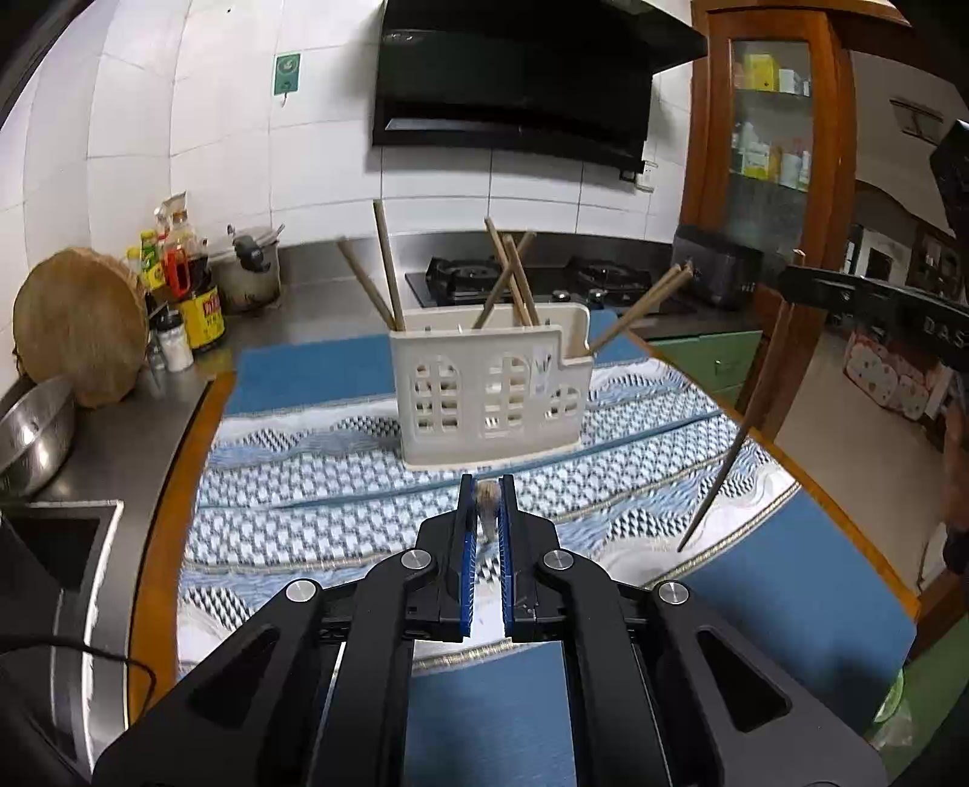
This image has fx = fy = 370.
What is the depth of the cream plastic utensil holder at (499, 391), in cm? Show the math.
Real size: about 18.5 cm
Opposite edges: (396, 392), (590, 374)
Size in pixels = sqrt((590 - 396)^2 + (392 - 374)^2) = 195 px
Distance = focal length * real size / size in pixels = 370 * 18.5 / 195 = 35.1 cm
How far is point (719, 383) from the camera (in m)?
1.06
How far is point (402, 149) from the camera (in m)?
0.88
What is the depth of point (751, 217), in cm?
104.3
